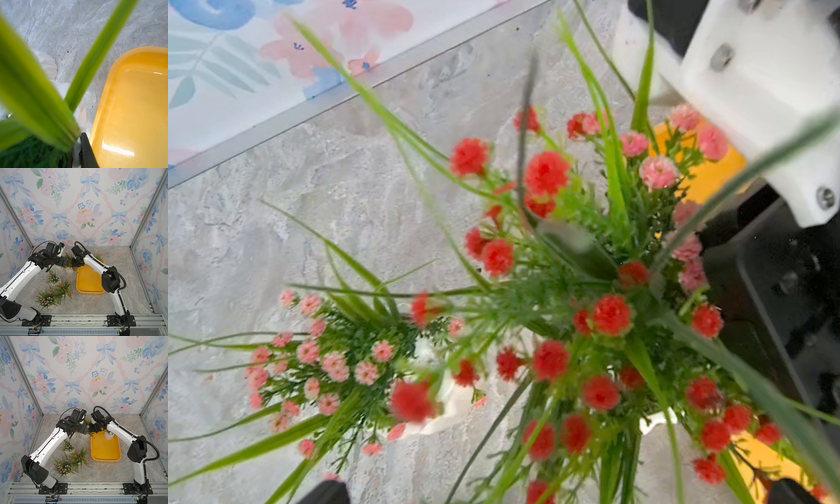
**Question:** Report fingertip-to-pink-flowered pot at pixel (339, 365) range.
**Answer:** 0.155 m

